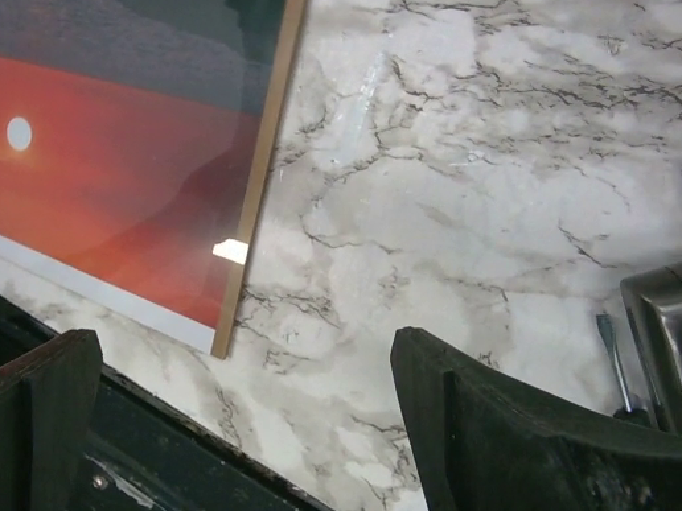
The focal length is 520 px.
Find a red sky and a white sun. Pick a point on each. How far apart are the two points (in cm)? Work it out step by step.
Red sky: pixel (126, 188), depth ≈ 34.3 cm
White sun: pixel (17, 126), depth ≈ 38.2 cm
Offset across the image ≈ 10.6 cm
Depth offset = 38.2 - 34.3 = 3.9 cm
Total distance = sqrt(offset across the image^2 + depth offset^2) = sqrt(10.6^2 + 3.9^2) = 11.3 cm
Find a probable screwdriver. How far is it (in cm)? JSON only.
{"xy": [602, 320], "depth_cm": 23.1}
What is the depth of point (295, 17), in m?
0.274
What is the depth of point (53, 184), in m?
0.373
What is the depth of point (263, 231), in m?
0.304
